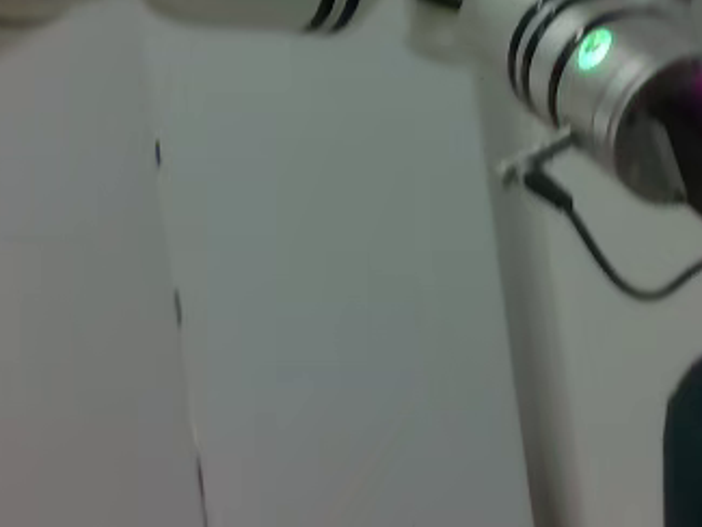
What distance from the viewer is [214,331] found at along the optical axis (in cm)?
141.3

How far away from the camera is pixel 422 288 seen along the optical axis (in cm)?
140.4

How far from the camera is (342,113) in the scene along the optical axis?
1.40 m

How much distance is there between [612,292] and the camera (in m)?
1.20

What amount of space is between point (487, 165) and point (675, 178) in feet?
3.21

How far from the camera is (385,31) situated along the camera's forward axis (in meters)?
1.40

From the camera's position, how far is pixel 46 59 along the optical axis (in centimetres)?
138.0

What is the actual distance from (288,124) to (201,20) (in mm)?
887

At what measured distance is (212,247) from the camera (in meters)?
1.41

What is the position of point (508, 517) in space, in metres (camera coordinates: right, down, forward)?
(0.169, 0.272, 1.407)

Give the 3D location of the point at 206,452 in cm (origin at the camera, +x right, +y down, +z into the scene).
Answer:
(-15.3, 20.1, 141.6)

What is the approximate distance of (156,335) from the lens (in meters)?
1.41

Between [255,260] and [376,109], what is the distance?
8.18 inches

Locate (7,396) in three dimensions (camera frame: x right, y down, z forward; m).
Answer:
(-0.352, 0.136, 1.384)

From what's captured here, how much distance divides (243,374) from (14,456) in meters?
0.25

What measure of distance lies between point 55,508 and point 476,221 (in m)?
0.54

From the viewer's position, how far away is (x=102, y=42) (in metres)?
1.39

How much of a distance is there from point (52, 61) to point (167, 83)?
118 mm
